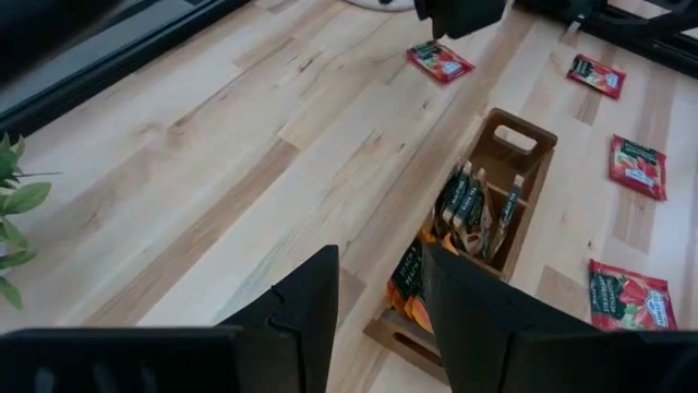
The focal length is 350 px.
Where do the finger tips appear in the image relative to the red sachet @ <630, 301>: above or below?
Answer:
In the image, the finger tips are above the red sachet @ <630, 301>.
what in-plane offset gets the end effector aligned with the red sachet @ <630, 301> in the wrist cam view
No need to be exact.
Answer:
For a straight-on approach to the red sachet @ <630, 301>, shift the end effector 24 cm right and 14 cm down.
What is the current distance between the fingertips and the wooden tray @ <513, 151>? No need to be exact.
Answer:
The gap between the jaw tips and the wooden tray @ <513, 151> is about 31 cm.
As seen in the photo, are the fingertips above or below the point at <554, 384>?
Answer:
The fingertips appear above the point at <554, 384> in the photo.
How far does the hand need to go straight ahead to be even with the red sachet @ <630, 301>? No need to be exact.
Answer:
The axial distance from the jaws to the red sachet @ <630, 301> is 17 cm.
